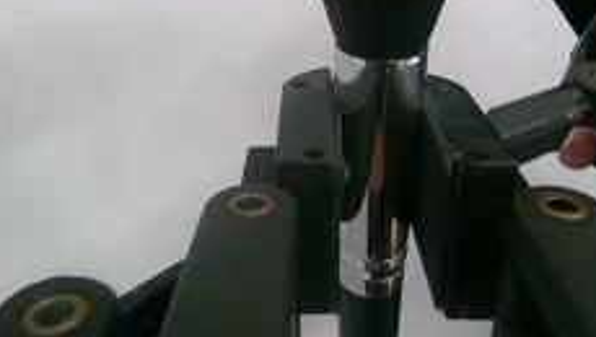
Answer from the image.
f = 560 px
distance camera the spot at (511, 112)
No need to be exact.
Approx. 6 inches.
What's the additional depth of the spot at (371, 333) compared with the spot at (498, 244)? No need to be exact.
Approx. 1 inch.
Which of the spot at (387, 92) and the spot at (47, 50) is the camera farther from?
The spot at (47, 50).
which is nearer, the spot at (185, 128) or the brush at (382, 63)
The brush at (382, 63).
